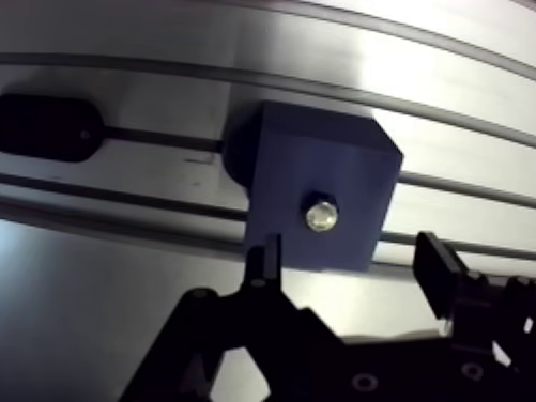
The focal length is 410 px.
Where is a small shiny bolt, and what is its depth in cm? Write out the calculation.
Location: (321, 214)
Endpoints: (305, 216), (337, 216)
Apparent size = 337 - 305 = 32 px
True size ≈ 1.7 cm
Distance = focal length × true size / apparent size = 410 × 1.7 / 32 = 21.8 cm
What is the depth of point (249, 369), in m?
0.36
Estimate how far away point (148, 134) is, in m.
0.28
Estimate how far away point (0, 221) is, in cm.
28.8
